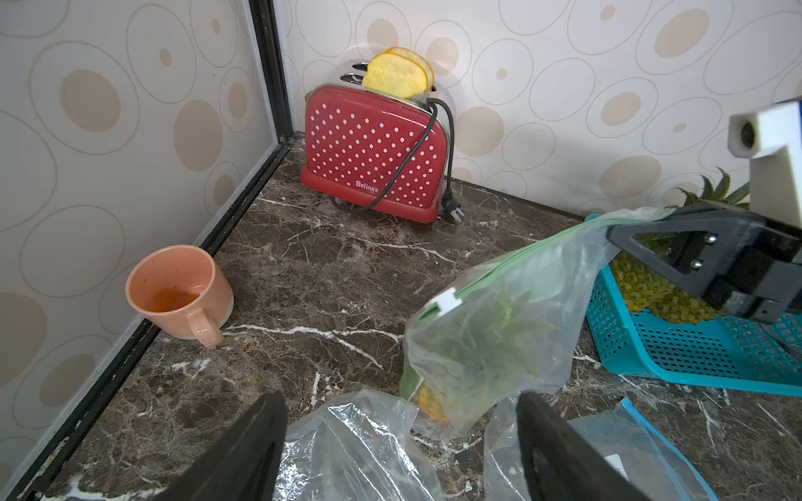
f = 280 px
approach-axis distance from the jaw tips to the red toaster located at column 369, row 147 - 42.5 cm
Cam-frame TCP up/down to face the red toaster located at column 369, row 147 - Up
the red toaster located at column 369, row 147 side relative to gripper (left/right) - Left
